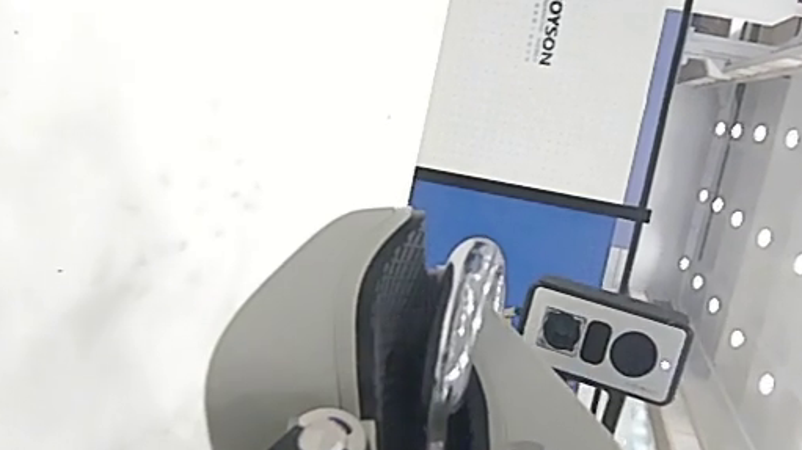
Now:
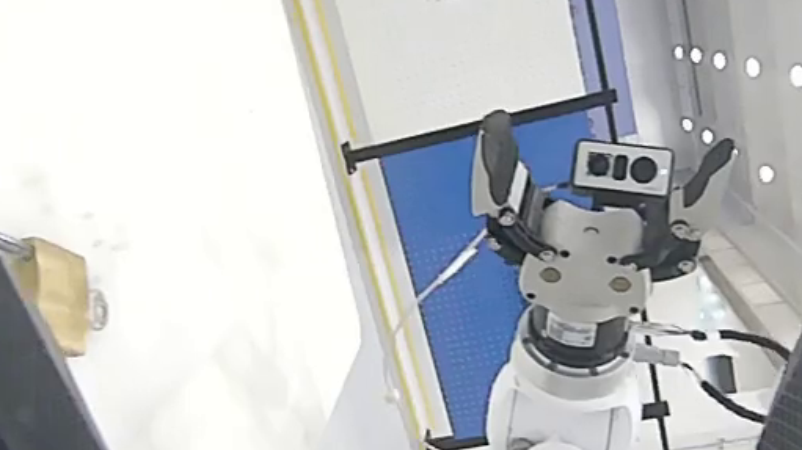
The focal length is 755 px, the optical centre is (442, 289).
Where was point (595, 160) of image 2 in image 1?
moved
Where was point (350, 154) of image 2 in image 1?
hidden
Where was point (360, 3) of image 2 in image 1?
[450, 30]
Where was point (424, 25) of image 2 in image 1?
[500, 76]
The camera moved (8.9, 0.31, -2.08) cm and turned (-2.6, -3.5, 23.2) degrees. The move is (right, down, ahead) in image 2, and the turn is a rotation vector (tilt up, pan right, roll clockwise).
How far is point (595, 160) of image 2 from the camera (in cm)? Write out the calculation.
Same point in image 1: it moved, so can't triangulate
Depth by eye ≈ 41.2 cm
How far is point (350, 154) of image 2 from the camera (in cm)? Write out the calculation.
Same point in image 1: hidden, so can't triangulate
Depth by eye ≈ 297.0 cm
